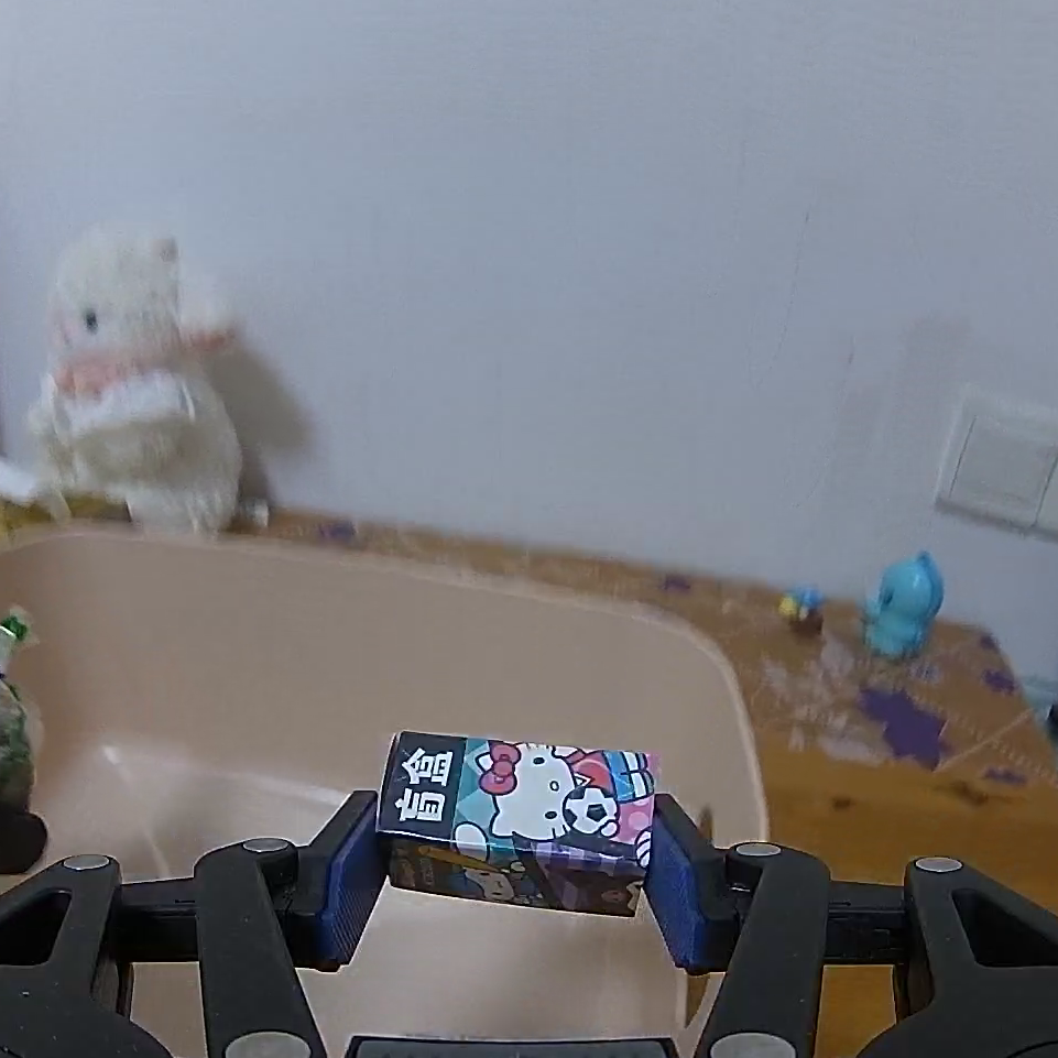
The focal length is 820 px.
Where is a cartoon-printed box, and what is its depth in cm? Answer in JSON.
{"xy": [511, 822], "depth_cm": 12.4}
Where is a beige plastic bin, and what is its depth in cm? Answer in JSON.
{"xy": [218, 694], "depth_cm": 33.9}
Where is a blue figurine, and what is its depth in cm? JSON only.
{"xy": [903, 609], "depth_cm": 50.3}
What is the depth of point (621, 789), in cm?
13.0
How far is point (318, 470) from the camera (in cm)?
60.6
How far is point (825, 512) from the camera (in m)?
0.559
